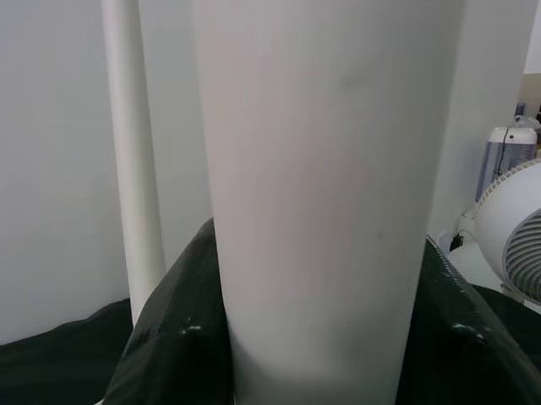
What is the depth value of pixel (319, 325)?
approximately 56 mm
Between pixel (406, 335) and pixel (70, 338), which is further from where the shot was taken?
pixel (70, 338)
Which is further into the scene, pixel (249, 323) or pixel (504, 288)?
pixel (504, 288)
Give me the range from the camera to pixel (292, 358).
approximately 58 mm
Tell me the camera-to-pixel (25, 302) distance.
approximately 431 mm
